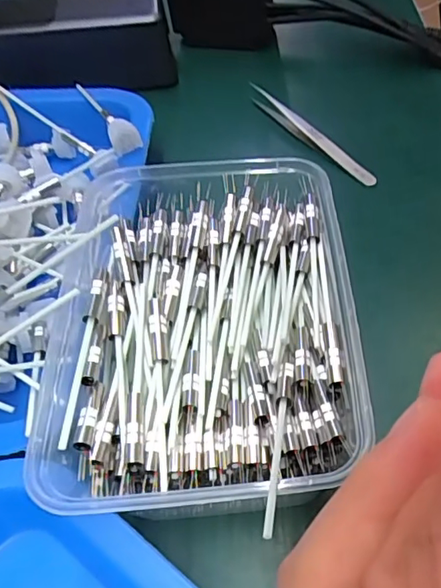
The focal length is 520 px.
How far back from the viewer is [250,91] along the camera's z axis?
422 millimetres

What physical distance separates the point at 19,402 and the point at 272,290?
118 millimetres

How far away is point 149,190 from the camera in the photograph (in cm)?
27.7

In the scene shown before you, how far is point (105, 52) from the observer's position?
42.9 centimetres

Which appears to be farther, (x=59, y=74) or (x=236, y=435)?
(x=59, y=74)

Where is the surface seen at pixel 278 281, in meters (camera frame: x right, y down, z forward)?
(0.029, -0.004, 0.238)

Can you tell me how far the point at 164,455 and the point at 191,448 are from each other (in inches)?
0.40

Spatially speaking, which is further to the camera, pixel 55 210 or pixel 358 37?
pixel 358 37

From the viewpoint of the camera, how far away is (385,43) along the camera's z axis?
44.2cm

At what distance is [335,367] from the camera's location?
18.9 cm

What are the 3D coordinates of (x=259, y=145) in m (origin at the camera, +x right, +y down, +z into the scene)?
(0.037, -0.112, 0.428)

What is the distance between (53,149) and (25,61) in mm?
89

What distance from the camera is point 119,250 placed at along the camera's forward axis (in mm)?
245

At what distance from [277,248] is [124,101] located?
0.621ft

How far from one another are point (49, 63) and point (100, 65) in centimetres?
3.4

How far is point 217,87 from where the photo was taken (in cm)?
45.2

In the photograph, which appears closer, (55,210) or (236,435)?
(236,435)

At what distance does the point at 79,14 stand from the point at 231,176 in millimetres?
230

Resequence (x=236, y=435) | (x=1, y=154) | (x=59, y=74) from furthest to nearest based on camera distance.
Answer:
(x=59, y=74)
(x=1, y=154)
(x=236, y=435)

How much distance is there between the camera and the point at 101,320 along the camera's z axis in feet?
0.75

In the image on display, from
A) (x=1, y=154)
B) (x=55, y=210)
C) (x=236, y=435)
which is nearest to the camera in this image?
(x=236, y=435)

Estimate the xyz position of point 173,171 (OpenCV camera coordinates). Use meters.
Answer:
(-0.018, -0.056, 0.271)

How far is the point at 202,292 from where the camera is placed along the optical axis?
0.24 meters
